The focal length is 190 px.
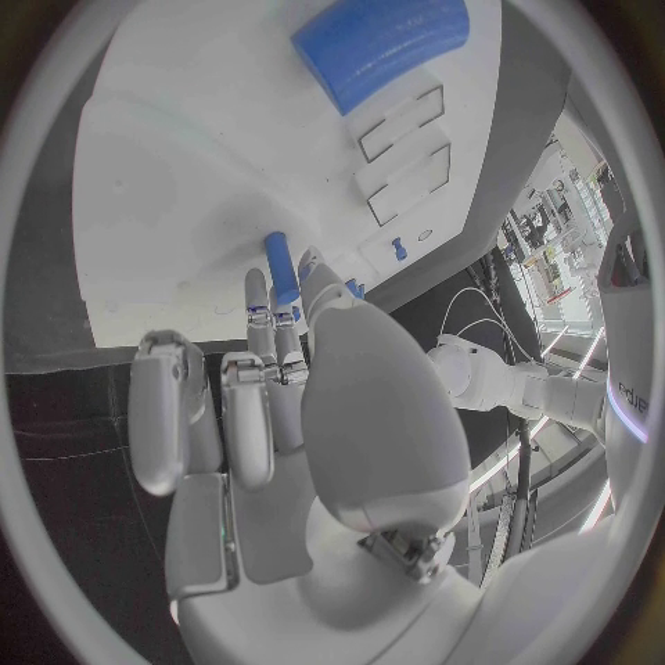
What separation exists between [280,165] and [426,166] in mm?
100

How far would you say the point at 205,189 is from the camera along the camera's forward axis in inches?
2.91

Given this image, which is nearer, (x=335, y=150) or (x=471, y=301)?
(x=335, y=150)

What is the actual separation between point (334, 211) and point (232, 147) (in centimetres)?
8.9

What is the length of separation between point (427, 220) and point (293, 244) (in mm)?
165

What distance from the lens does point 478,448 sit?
74.4 centimetres

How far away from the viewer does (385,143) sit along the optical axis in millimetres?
85

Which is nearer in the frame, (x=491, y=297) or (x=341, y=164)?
(x=341, y=164)

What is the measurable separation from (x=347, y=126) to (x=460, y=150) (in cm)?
11.1

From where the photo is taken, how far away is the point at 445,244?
0.295 meters

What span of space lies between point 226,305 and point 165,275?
0.078 metres

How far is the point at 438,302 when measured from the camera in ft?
2.383

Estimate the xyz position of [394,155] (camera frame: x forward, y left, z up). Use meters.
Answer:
(0.092, -0.042, 0.088)

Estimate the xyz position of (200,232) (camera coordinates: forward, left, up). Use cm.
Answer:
(9.2, 7.6, 4.8)

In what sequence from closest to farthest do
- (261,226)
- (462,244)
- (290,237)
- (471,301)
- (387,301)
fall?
(261,226)
(290,237)
(462,244)
(387,301)
(471,301)

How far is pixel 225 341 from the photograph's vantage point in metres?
0.281

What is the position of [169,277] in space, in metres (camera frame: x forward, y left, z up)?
(0.105, 0.113, 0.031)

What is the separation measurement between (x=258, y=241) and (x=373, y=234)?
120 millimetres

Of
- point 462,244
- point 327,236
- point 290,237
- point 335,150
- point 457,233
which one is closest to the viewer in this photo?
point 335,150

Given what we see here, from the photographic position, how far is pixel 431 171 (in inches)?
4.17

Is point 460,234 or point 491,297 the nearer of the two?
point 460,234

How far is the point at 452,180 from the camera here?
139 millimetres

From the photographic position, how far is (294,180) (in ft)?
0.335
